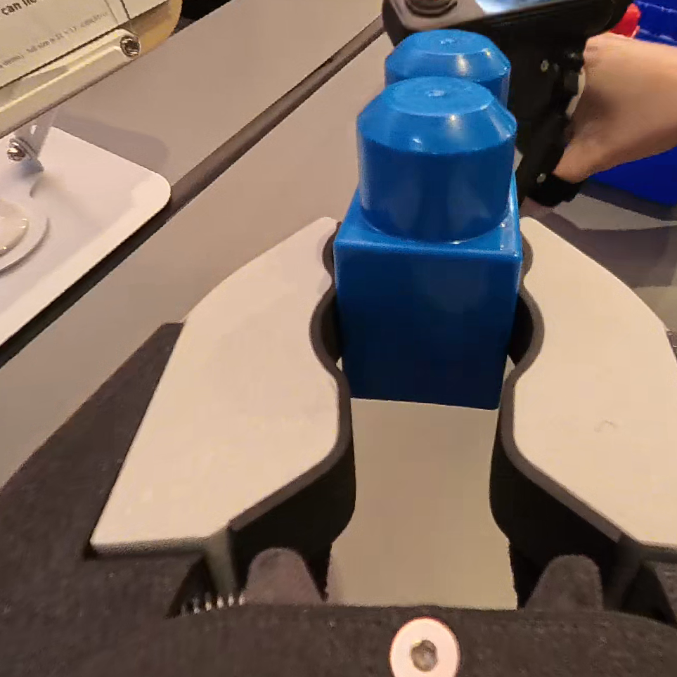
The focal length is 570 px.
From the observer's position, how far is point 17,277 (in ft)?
1.39

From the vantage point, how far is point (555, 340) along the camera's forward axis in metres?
0.09

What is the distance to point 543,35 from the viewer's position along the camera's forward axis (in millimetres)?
247

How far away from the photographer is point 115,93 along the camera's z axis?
54.0cm

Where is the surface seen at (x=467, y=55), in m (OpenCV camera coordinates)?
(0.025, -0.055, 0.101)

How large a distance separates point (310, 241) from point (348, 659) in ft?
0.26

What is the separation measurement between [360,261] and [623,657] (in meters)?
0.06

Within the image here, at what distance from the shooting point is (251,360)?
0.297 feet

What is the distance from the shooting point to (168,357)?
0.09 m

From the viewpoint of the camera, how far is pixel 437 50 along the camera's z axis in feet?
0.34

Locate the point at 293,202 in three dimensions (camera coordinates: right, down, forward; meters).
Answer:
(-0.033, -0.112, 0.459)

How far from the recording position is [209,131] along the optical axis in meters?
0.51

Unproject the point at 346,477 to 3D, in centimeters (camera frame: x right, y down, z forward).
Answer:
(0.2, 1.8, 7.8)

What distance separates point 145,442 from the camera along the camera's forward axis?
0.08 meters
